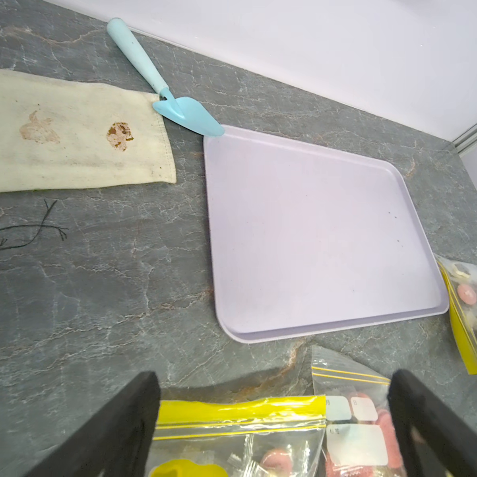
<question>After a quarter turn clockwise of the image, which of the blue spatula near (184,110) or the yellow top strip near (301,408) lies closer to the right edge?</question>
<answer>the blue spatula</answer>
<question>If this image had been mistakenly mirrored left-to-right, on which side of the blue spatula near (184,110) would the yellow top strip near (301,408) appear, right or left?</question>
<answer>left</answer>
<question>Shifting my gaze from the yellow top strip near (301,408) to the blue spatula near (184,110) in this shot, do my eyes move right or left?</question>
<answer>left</answer>
